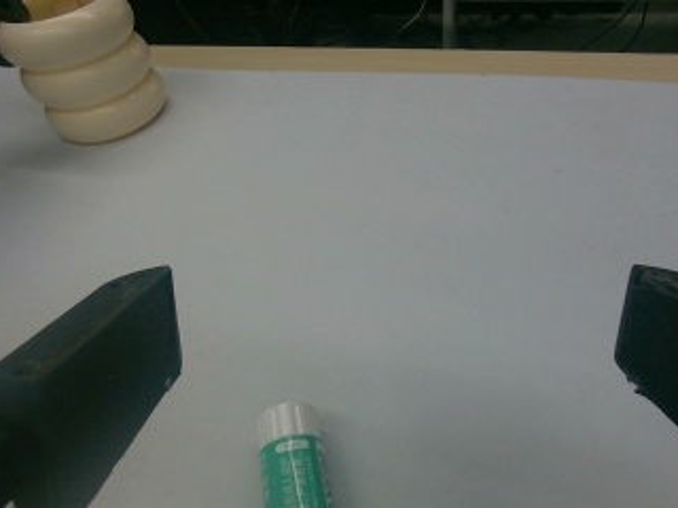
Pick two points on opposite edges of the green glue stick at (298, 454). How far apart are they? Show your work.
Real size ≈ 2.4 cm
Edges: (260, 458), (321, 453)
Apparent size = √((321 - 260)² + (458 - 453)²) = 61 px
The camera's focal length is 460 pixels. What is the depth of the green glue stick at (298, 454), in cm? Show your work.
Distance from the camera = focal length · real size / apparent size = 460 · 2.4 / 61 = 18.1 cm
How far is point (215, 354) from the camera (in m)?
0.233
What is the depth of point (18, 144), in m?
0.412
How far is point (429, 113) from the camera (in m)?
0.359
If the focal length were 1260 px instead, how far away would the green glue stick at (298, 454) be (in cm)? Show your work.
Distance from the camera = focal length · real size / apparent size = 1260 · 2.4 / 61 = 49.6 cm
